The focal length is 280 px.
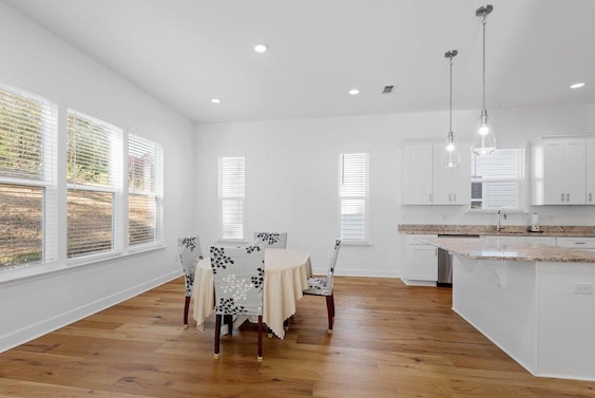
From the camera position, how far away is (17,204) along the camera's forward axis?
2.41 metres

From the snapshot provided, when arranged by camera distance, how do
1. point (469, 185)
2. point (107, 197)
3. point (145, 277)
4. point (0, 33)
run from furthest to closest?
point (469, 185) → point (145, 277) → point (107, 197) → point (0, 33)

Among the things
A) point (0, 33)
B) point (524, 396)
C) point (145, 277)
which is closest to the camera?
point (524, 396)

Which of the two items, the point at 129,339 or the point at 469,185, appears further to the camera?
the point at 469,185

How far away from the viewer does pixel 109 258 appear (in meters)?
3.36

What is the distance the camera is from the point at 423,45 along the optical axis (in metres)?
3.05

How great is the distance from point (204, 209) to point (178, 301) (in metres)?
2.25

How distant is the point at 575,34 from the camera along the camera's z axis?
289cm

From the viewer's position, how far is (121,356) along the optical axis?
2.25 m

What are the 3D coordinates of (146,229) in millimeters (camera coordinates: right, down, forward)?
(-2316, 472, 4185)

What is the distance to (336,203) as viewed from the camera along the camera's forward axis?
17.5 feet

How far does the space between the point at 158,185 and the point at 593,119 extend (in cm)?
705

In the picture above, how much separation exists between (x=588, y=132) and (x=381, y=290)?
4200mm

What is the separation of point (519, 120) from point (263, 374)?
5.58m

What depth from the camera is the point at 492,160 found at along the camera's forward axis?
5035 millimetres

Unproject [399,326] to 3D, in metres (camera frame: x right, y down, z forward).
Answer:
(1.06, 1.35, 3.00)

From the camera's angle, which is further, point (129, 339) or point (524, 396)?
point (129, 339)

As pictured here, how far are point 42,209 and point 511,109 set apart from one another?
668cm

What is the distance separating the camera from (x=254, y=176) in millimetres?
5496

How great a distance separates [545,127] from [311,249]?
14.4 feet

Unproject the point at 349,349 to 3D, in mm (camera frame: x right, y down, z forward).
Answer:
(451, 1329, 2474)

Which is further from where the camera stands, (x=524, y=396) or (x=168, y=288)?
(x=168, y=288)

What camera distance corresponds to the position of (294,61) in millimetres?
3316
